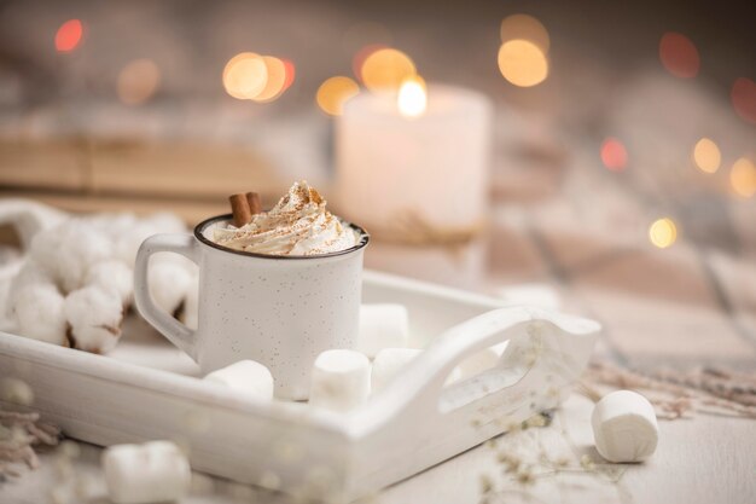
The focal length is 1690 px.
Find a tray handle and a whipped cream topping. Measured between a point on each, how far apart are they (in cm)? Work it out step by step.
Tray handle: at (466, 343), depth ≈ 72.2 cm
Whipped cream topping: at (291, 227), depth ≈ 74.9 cm
Difference in the image plane ≈ 9.1 cm
Depth difference = 74.9 − 72.2 = 2.7 cm
Straight-line distance = √(difference in the image plane² + depth difference²) = √(9.1² + 2.7²) = 9.5 cm
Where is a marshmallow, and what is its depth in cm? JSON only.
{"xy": [624, 427], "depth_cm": 74.2}
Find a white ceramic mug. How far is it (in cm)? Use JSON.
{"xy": [260, 305], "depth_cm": 74.3}
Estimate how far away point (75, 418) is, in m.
0.735
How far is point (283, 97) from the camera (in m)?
1.266
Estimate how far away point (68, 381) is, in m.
0.731
